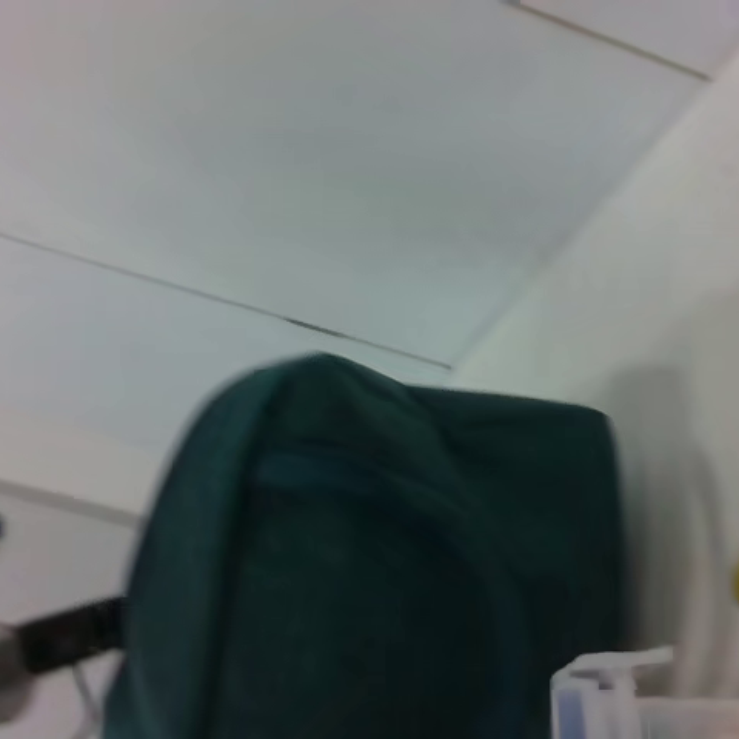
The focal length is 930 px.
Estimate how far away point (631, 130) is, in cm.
54.6
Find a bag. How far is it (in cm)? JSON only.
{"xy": [370, 555], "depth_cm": 33.2}
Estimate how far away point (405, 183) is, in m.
0.620
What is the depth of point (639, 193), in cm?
55.8
